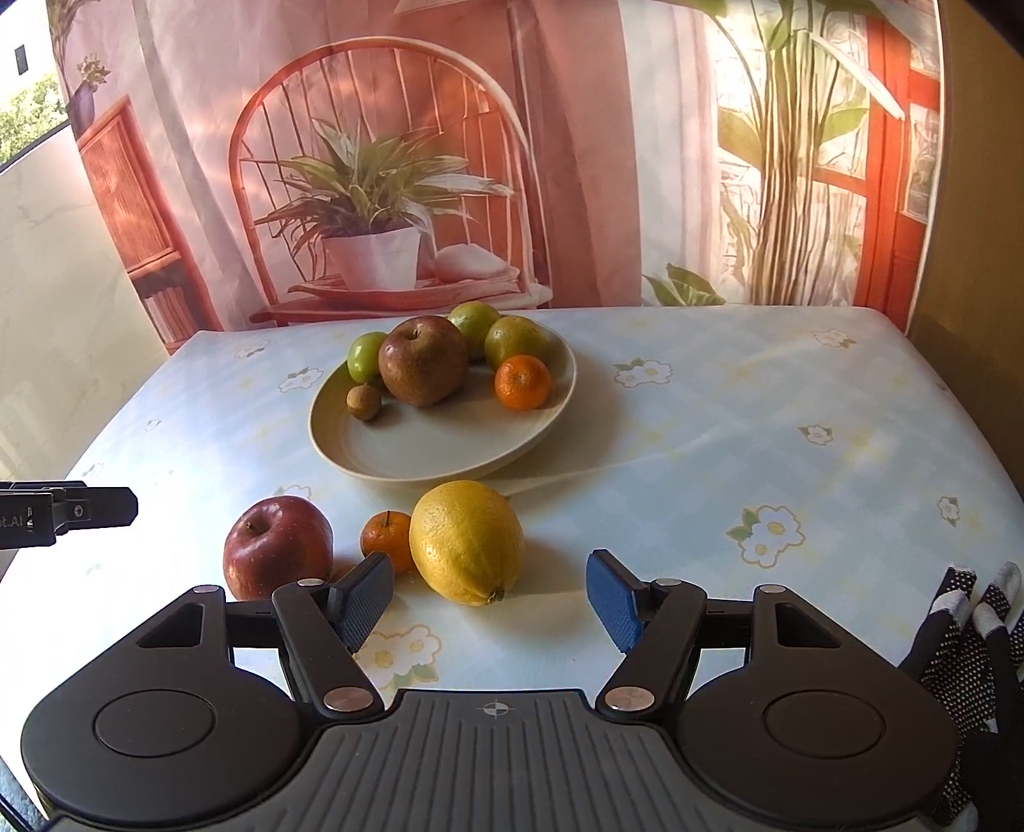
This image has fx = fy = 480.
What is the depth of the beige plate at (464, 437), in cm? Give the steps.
Physical span ≈ 17.9 cm
Opposite edges: (310, 433), (567, 400)
Span in the image = √((567 - 310)² + (433 - 400)²) = 259 px
Depth = focal length · physical span / span in the image = 480 · 17.9 / 259 = 33.2 cm
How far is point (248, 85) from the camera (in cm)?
40.1
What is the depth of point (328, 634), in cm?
7.3
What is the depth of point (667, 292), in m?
0.532
